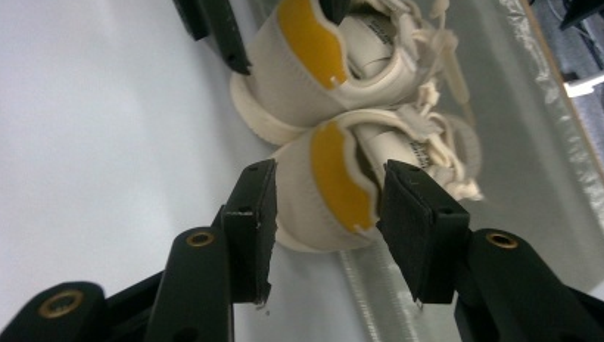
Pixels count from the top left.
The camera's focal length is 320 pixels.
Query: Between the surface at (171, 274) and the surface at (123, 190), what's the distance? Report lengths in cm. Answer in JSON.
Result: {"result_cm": 12.4}
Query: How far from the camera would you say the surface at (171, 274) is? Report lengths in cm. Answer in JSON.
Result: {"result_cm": 5.9}
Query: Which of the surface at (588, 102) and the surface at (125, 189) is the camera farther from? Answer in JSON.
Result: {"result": "surface at (588, 102)"}
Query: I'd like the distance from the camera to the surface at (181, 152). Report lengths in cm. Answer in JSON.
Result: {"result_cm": 17.7}
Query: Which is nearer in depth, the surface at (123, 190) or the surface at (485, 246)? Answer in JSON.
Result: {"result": "surface at (485, 246)"}
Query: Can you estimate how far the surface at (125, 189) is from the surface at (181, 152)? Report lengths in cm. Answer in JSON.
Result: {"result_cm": 3.4}
